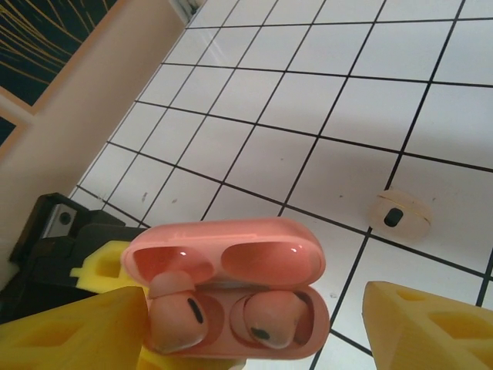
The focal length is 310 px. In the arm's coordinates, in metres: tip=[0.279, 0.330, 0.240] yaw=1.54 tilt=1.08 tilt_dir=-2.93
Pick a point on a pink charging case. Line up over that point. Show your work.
Pink charging case: pixel (235, 260)
Spot straight below the gripper: (253, 300)
Offset right in the picture ~ 0.000 m
Offset up in the picture ~ 0.009 m
Picture right, in the arm's axes = (cos(yaw), sin(yaw)) = (cos(1.54), sin(1.54)) = (0.031, 1.000)
Picture up, in the arm's axes = (-sin(yaw), cos(yaw)) = (-1.000, 0.031)
Move = offset right * picture right + offset up * picture up = 0.000 * (0.031, 1.000) + 0.009 * (-1.000, 0.031) = (-0.009, 0.000) m
New position = tip + move = (0.279, 0.330) + (-0.009, 0.000) = (0.270, 0.330) m
Length of the move = sqrt((-0.009)**2 + 0.000**2) = 0.009 m
Lined up before moving (within 0.02 m)? 0.009 < 0.02, so yes
